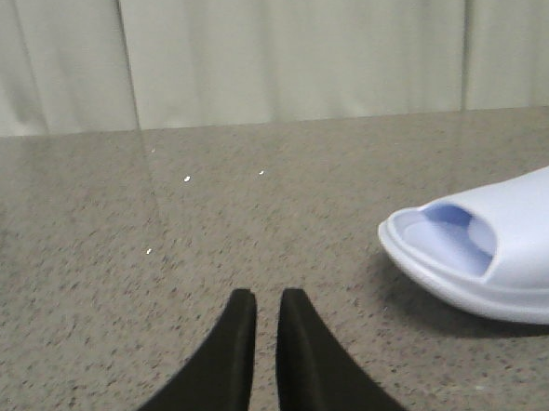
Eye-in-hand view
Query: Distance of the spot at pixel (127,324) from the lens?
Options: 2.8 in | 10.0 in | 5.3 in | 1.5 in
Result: 10.0 in
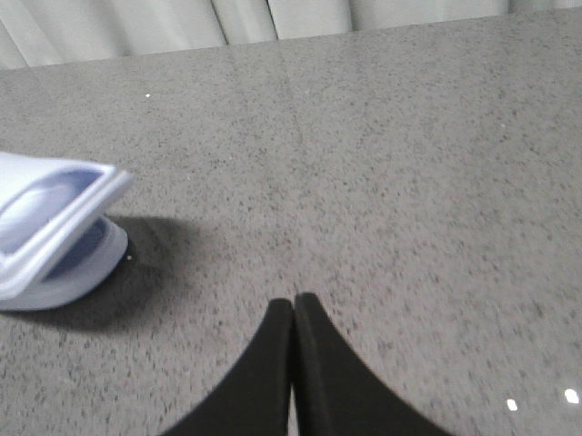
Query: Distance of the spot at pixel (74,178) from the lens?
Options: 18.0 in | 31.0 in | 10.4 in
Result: 10.4 in
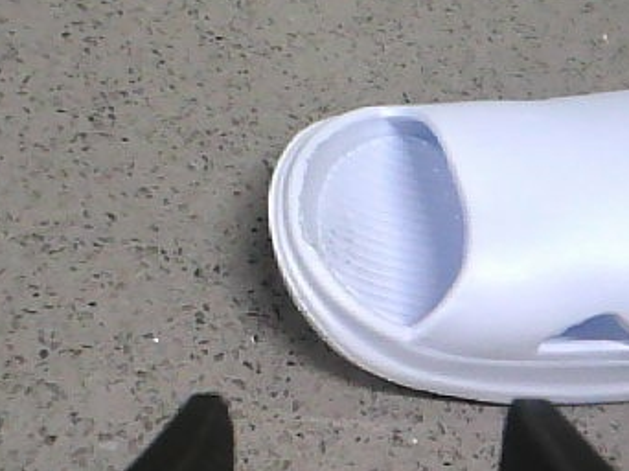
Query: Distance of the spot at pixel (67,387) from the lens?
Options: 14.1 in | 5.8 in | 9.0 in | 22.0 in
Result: 9.0 in
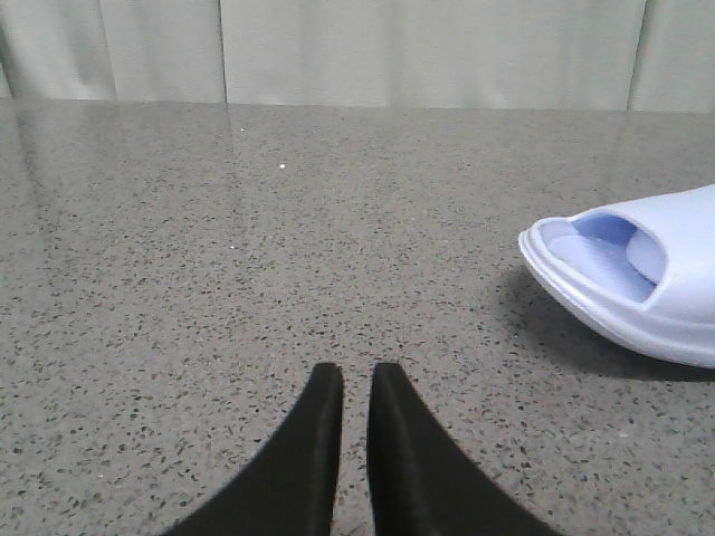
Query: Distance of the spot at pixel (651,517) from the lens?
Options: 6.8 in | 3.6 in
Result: 6.8 in
